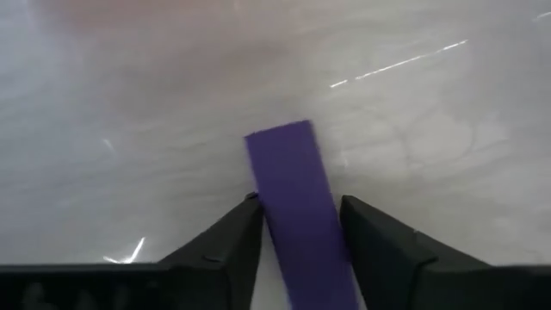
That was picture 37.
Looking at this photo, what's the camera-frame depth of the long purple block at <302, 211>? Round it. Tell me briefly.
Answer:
It's roughly 9 centimeters from the lens.
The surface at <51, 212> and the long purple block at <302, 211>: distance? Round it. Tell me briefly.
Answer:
roughly 10 centimeters
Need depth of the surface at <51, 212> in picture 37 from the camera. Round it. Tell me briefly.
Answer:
Depth: 11 centimeters.
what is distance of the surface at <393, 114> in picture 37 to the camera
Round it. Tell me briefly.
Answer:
About 11 centimeters.
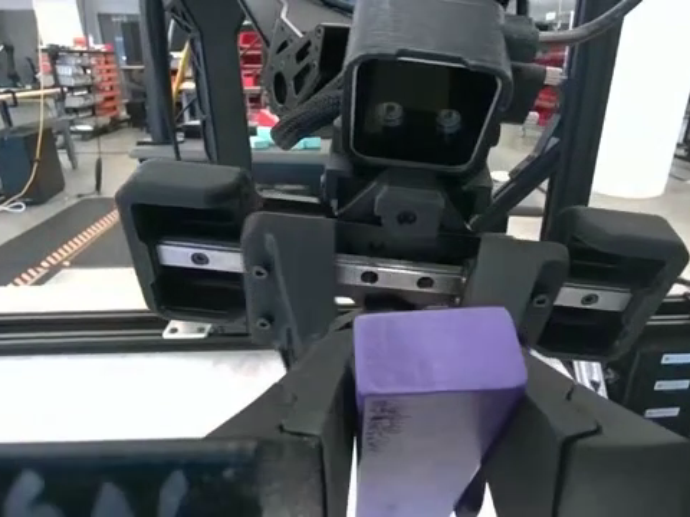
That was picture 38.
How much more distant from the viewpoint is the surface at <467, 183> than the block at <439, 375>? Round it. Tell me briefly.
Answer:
The surface at <467, 183> is farther by 8 centimeters.
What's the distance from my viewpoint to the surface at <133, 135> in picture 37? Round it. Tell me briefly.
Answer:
That's 11 centimeters.
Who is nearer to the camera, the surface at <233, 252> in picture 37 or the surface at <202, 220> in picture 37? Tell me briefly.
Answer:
The surface at <233, 252> in picture 37 is nearer the lens.
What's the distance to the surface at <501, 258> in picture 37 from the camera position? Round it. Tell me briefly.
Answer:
Estimated at 11 centimeters.
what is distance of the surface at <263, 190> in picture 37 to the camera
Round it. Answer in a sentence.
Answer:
The camera is 9 centimeters from the surface at <263, 190> in picture 37.
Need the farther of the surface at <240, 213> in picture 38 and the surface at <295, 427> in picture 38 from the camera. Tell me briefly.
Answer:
That's the surface at <240, 213> in picture 38.
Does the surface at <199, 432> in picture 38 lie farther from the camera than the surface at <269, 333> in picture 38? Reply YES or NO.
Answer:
YES
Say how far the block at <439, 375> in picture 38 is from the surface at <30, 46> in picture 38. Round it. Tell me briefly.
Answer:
I get 551 centimeters.
